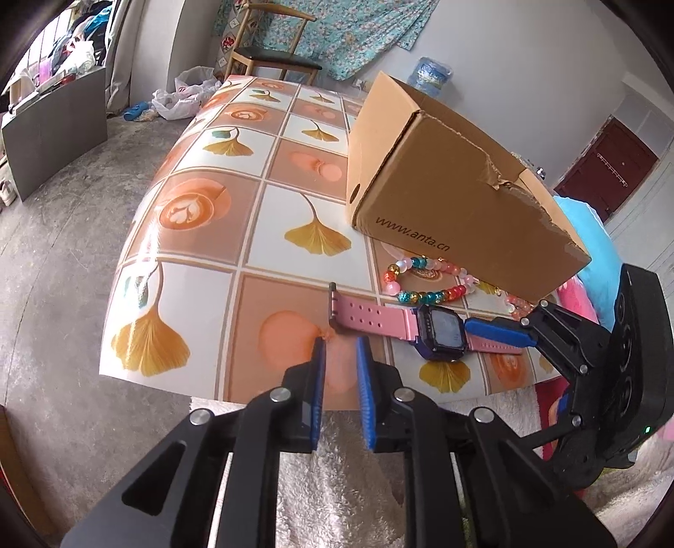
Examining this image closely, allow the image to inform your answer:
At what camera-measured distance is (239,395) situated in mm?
115

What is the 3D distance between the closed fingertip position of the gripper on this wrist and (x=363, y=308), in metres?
0.04

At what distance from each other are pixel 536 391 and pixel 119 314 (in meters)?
0.42

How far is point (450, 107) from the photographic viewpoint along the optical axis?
1601mm

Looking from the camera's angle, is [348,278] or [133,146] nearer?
[348,278]

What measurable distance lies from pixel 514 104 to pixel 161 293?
2640 millimetres

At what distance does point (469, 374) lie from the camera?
17.9 cm

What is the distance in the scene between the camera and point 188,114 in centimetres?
95.9

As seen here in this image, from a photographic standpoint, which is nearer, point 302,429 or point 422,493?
point 422,493

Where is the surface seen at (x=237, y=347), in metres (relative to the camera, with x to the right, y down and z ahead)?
(-0.053, 0.033, 0.127)

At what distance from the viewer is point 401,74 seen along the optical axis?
1408 millimetres

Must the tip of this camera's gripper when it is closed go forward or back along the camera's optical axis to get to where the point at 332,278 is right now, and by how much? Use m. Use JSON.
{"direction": "forward", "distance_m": 0.048}

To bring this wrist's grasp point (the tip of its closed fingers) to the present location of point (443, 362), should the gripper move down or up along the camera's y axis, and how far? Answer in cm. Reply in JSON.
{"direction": "down", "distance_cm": 2.3}

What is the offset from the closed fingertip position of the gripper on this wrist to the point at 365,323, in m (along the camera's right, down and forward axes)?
(0.017, -0.011, 0.029)

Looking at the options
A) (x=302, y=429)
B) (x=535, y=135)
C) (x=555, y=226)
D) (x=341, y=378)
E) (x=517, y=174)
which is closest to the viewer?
(x=302, y=429)

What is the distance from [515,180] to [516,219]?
276mm

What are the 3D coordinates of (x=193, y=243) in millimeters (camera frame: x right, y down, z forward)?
(-93, -27, 149)

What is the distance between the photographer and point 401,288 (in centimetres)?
20.2

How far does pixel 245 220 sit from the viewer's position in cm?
17.6

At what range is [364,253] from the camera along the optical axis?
20.7 cm

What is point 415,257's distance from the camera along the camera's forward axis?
0.715 ft

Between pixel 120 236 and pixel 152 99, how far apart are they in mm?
868

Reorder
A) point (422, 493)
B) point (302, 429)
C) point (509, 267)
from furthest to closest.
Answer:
point (509, 267)
point (302, 429)
point (422, 493)

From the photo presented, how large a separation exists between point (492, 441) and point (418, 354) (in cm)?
11.9

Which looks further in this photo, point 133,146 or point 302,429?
point 133,146

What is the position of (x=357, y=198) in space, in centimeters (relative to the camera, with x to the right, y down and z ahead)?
(1.5, -6.9, 20.0)

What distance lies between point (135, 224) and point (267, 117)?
0.23 meters
